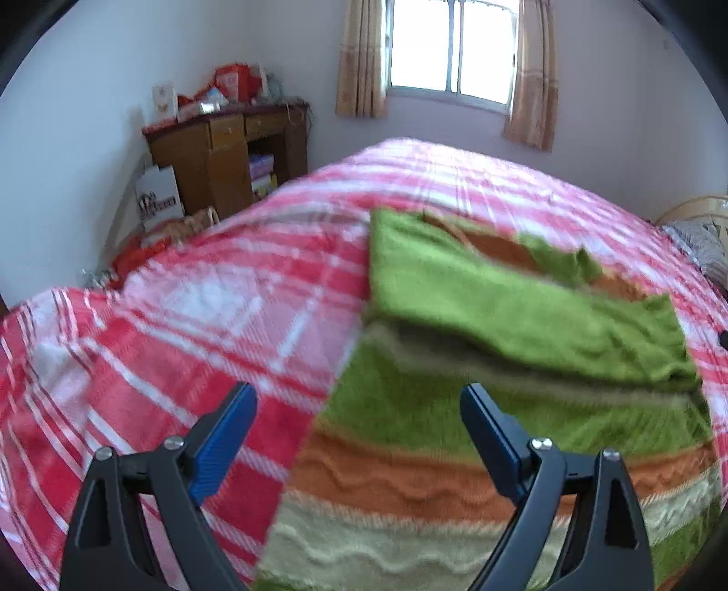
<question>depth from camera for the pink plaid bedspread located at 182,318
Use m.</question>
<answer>0.180</answer>
